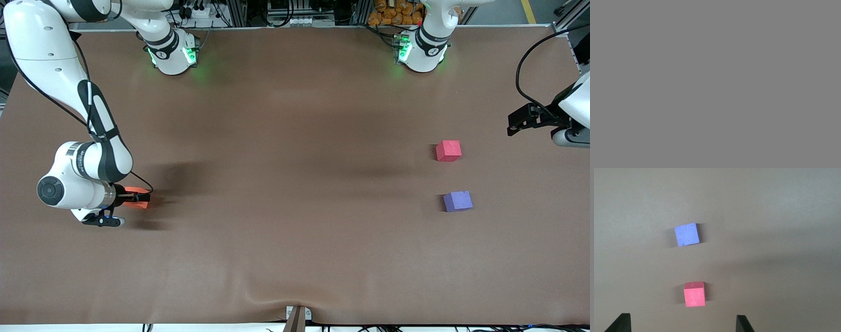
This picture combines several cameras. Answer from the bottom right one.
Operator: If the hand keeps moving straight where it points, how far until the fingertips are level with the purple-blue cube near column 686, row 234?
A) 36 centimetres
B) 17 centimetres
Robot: A
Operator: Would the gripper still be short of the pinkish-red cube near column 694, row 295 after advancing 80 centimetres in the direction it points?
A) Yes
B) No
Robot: B
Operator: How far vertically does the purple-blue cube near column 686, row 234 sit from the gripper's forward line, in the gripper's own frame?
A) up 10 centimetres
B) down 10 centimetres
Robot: A
